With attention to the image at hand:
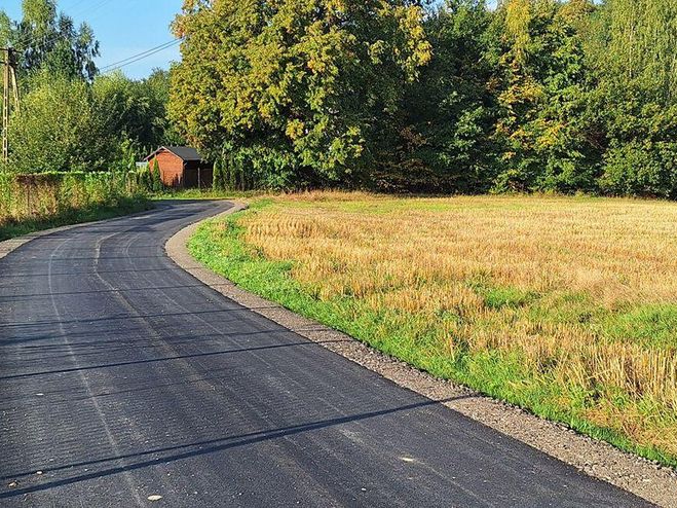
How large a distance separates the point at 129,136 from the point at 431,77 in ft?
102

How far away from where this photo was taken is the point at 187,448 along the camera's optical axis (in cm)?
571

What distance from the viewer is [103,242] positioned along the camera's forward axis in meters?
21.5

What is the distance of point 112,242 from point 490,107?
4062 centimetres

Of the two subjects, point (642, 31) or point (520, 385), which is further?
point (642, 31)

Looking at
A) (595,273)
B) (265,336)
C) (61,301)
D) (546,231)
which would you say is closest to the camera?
(265,336)

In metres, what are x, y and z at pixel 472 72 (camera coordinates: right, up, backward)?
(9.64, 13.08, -57.88)

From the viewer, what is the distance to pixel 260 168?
52004mm

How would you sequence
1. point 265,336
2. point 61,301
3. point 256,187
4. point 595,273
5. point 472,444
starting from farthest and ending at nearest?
1. point 256,187
2. point 595,273
3. point 61,301
4. point 265,336
5. point 472,444

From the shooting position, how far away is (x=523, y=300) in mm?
11887

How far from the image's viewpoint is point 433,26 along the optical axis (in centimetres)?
5860

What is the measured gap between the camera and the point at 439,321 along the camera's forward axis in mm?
10180

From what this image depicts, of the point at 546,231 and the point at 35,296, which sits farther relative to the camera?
the point at 546,231

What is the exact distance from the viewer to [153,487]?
503 cm

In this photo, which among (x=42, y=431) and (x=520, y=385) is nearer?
(x=42, y=431)

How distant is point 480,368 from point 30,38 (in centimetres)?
8035

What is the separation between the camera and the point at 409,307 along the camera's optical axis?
11.0m

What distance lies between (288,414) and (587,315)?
18.6 feet

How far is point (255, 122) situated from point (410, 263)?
35.2m

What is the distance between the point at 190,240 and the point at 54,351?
13.2 m

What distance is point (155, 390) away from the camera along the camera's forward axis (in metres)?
7.21

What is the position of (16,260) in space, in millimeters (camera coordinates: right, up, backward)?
(-6505, -136, -17066)

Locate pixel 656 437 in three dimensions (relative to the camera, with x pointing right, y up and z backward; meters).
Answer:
(2.37, -1.37, -5.87)
